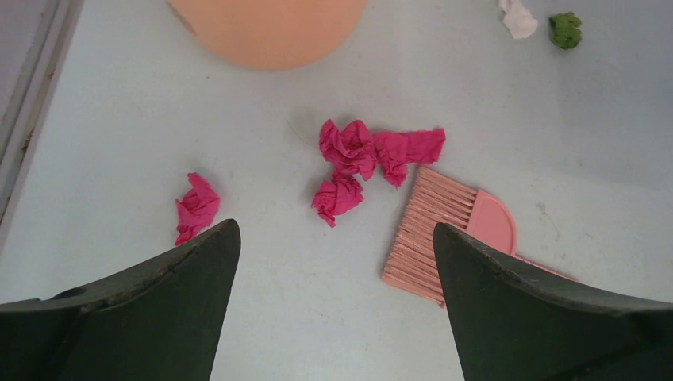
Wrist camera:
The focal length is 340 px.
The distance between the lens and the point at (245,171) is 13.0 in.
From the lens, the point at (209,171) is about 12.9 in away.
Of the point at (390,44) and the point at (63,236), the camera is closer to the point at (63,236).
